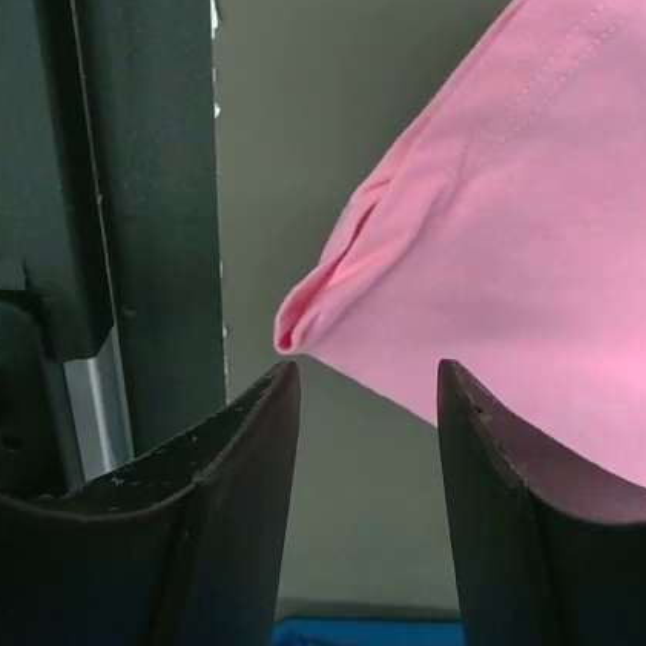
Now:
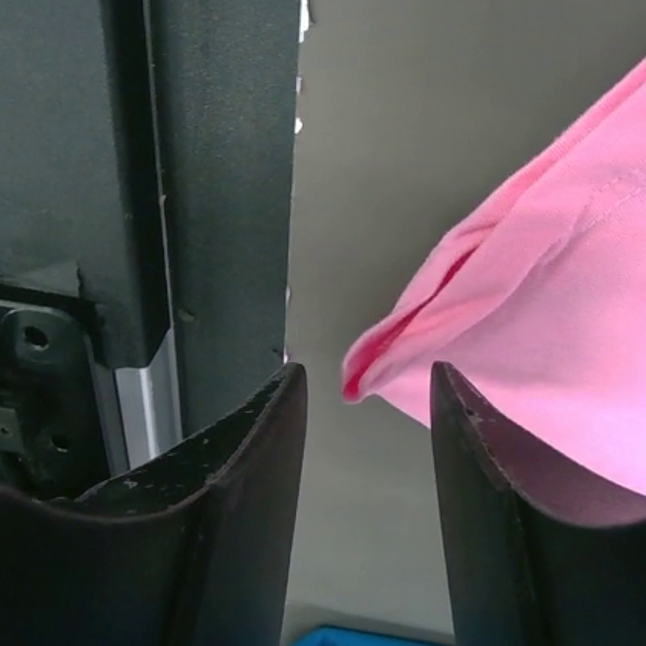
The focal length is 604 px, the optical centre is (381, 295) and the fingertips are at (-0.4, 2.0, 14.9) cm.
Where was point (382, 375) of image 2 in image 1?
[311, 325]
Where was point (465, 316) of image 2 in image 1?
[377, 264]
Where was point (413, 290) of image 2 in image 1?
[332, 244]
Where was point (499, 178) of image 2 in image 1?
[390, 140]
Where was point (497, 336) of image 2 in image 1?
[406, 280]
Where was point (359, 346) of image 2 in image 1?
[290, 301]
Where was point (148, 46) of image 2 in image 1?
[79, 60]
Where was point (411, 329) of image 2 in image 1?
[334, 280]
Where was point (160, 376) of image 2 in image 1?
[106, 368]
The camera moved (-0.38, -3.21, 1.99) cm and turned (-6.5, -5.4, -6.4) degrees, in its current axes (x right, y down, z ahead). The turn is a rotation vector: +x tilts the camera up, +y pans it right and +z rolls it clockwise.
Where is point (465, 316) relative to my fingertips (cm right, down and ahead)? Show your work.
In image 1: (377, 264)
Lens distortion: small
Corrected for the turn = (377, 264) rotated by (6.5, 5.4, 6.4) degrees = (442, 197)
Shift in y = 197 - 316 = -119 px
Pixels from centre = 197 - 295 = -98 px
Depth = (focal length * move down - pixels from centre * move ahead) / shift = (604 * (-3.21) - (-98) * 1.99) / (-119) = (-1938.84 - (-195.02)) / (-119) = -1743.82 / (-119) = 14.7 cm
Right of the camera = (x - centre x) * depth / focal length = (465 - 381) * 14.7 / 604 = 2.0 cm
Down from the camera = (y - centre y) * depth / focal length = (316 - 295) * 14.7 / 604 = 0.5 cm
Offset = (right, down, depth) - fingertips = (2.0, 0.5, 14.7) - (-0.4, 2.0, 14.9) = (2.4, -1.5, -0.2) cm
Would the fingertips close on that exact spot? maybe
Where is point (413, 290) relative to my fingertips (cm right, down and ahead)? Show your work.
In image 1: (332, 244)
Lens distortion: small
Corrected for the turn = (332, 244) rotated by (6.5, 5.4, 6.4) degrees = (399, 172)
Shift in y = 172 - 290 = -118 px
Pixels from centre = 172 - 295 = -123 px
Depth = (focal length * move down - pixels from centre * move ahead) / shift = (604 * (-3.21) - (-123) * 1.99) / (-118) = (-1938.84 - (-244.77)) / (-118) = -1694.07 / (-118) = 14.4 cm
Right of the camera = (x - centre x) * depth / focal length = (413 - 381) * 14.4 / 604 = 0.8 cm
Down from the camera = (y - centre y) * depth / focal length = (290 - 295) * 14.4 / 604 = -0.1 cm
Offset = (right, down, depth) - fingertips = (0.8, -0.1, 14.4) - (-0.4, 2.0, 14.9) = (1.2, -2.1, -0.5) cm
Would the fingertips close on that exact spot? maybe
